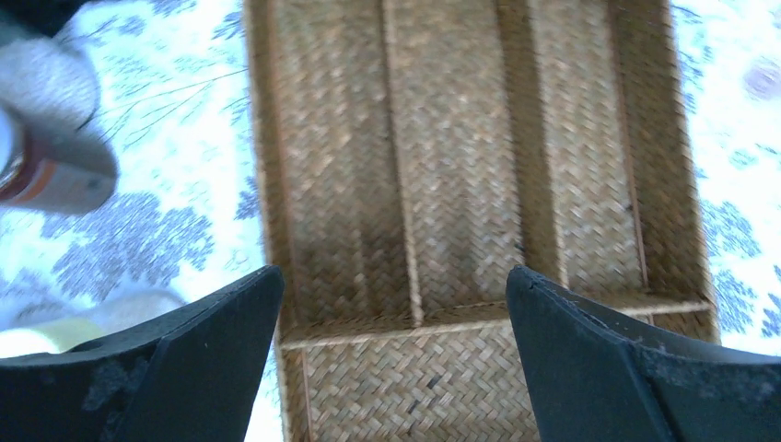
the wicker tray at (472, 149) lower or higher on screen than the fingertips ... Higher.
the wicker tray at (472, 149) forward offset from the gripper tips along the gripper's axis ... 14.7cm.
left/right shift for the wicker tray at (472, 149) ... 5.8cm right.
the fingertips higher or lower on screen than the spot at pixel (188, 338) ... Higher.
